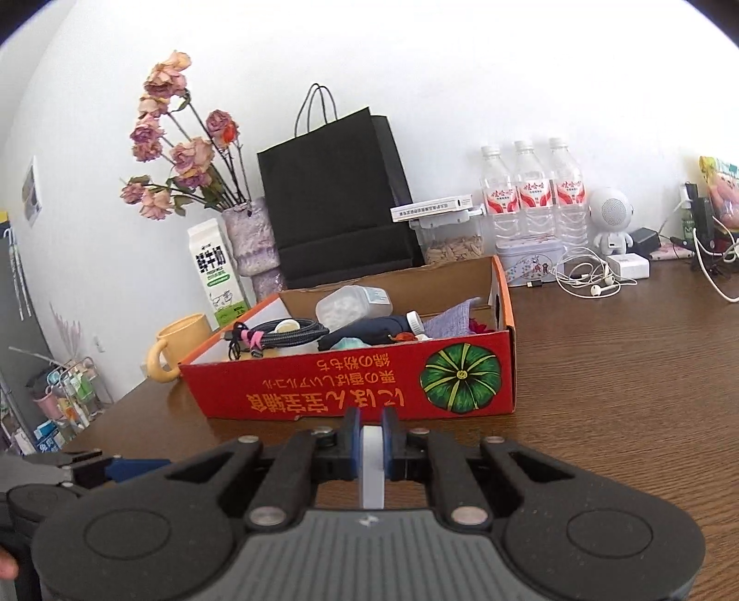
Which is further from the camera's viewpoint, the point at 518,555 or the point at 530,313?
the point at 530,313

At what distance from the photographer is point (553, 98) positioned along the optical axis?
1.461 feet

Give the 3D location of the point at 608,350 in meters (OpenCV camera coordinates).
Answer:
(0.230, 0.015, 0.273)

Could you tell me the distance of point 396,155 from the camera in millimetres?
561

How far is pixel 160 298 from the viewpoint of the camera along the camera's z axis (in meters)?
1.00

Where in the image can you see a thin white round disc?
(372, 463)

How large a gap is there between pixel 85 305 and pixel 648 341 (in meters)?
1.95

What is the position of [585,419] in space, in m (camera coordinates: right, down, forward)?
(0.158, 0.062, 0.210)

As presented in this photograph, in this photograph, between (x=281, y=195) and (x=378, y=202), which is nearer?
(x=378, y=202)

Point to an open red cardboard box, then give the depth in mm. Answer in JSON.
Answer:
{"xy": [324, 388], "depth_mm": 279}

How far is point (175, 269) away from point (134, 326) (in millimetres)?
428

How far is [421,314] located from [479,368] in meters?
0.24

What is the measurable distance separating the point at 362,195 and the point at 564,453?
48.6 cm

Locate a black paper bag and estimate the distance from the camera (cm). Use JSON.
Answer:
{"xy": [332, 199], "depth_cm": 56.5}

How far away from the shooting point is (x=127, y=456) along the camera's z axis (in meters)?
0.31

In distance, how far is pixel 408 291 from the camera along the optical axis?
463 millimetres

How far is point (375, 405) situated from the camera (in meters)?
0.27

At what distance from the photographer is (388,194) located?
0.52m

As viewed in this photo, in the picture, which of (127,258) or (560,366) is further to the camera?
(127,258)

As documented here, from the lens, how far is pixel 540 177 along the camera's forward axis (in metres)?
0.49
